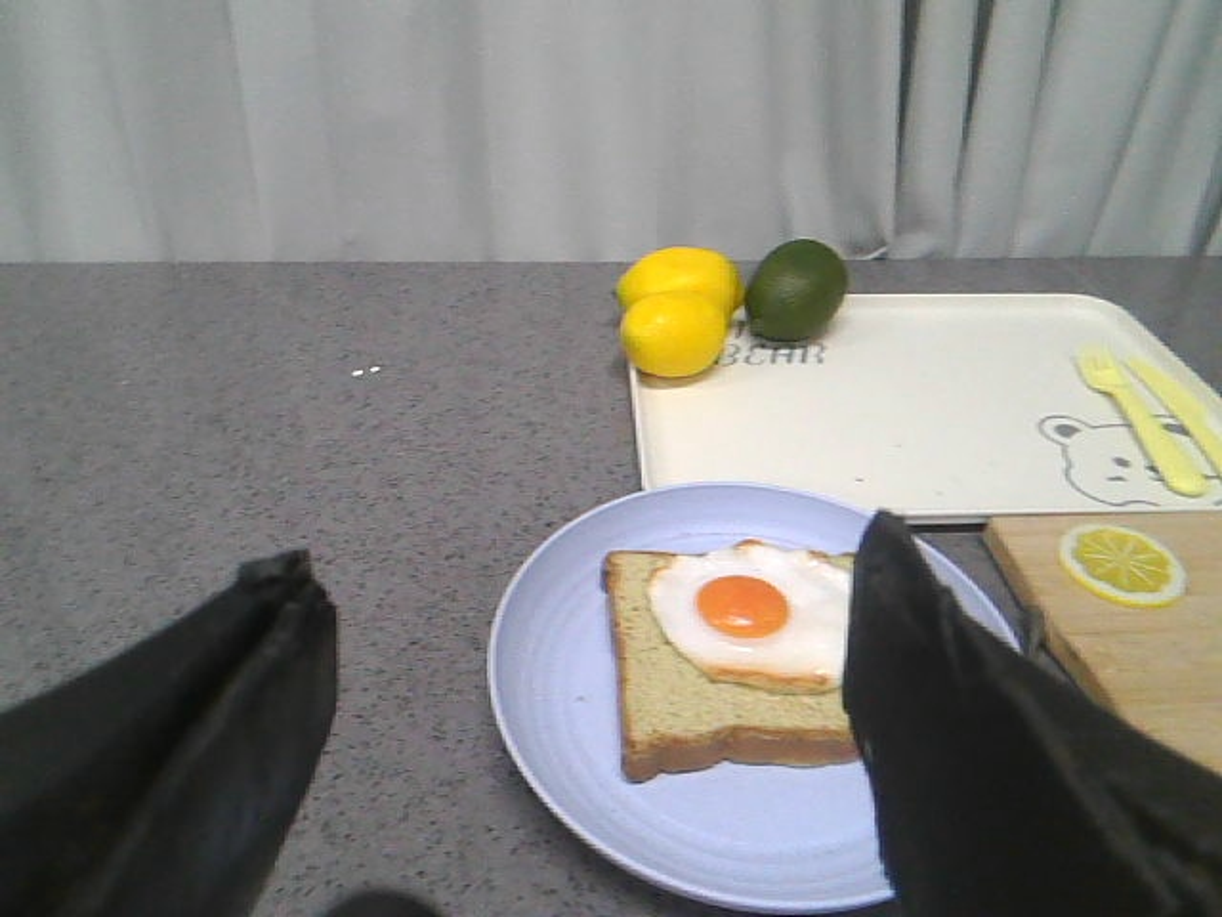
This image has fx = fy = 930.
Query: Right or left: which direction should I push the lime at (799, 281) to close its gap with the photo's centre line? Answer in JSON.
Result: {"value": "left"}
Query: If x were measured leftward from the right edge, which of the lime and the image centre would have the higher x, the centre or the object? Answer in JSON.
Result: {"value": "the centre"}
